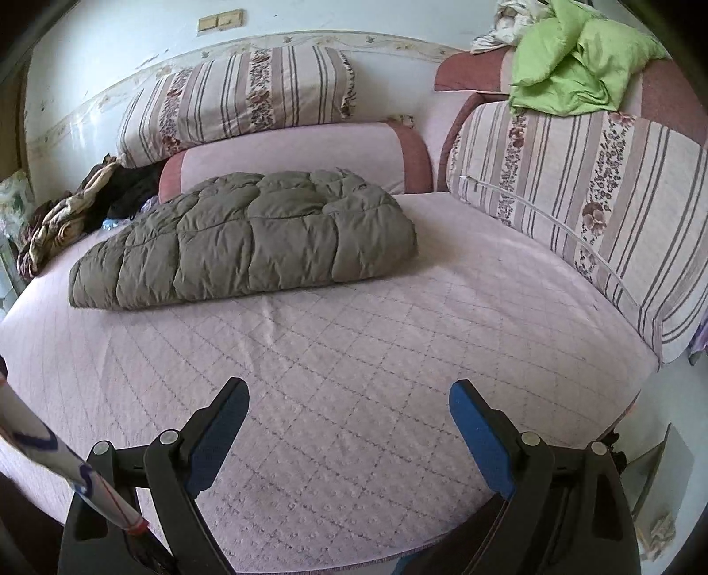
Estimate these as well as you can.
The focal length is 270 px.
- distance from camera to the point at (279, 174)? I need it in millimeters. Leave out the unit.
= 429
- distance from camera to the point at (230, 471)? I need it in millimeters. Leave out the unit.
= 155
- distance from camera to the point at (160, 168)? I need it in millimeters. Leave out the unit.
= 633
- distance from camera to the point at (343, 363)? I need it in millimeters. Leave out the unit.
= 244
